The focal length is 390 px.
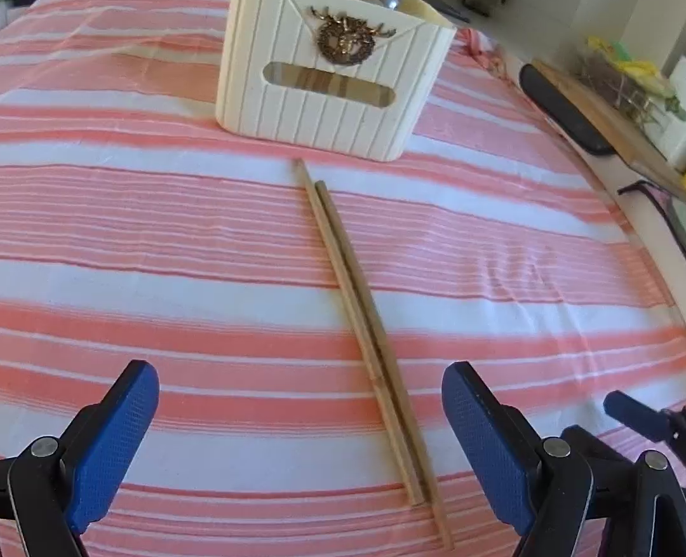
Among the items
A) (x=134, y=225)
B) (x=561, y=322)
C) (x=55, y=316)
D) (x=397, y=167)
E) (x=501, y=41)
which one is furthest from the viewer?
(x=501, y=41)

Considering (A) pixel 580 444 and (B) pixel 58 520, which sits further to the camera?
(A) pixel 580 444

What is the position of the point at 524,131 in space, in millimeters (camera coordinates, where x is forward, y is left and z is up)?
(464, -251, 192)

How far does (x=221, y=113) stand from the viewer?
0.882ft

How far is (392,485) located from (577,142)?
537 mm

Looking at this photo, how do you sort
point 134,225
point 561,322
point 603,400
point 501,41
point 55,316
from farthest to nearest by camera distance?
point 501,41 → point 561,322 → point 603,400 → point 134,225 → point 55,316

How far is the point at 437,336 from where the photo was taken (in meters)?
0.22

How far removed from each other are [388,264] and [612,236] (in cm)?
31.1

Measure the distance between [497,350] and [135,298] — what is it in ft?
0.67

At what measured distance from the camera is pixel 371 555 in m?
0.13

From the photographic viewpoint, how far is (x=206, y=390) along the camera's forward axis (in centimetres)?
15.8

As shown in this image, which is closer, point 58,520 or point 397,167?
point 58,520

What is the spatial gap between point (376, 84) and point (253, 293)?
16.9 cm

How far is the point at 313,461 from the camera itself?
6.08 inches

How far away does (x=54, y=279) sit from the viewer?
160mm

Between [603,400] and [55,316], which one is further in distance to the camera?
[603,400]

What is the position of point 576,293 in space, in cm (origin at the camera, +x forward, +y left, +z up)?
(28.8, -19.7, -1.5)

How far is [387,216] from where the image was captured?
0.27 metres

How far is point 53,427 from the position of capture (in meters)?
0.12

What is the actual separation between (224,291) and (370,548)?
5.54 inches

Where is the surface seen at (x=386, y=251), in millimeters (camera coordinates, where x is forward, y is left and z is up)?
(244, -27, 16)

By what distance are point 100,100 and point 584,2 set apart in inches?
40.03

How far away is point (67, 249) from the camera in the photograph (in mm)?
173
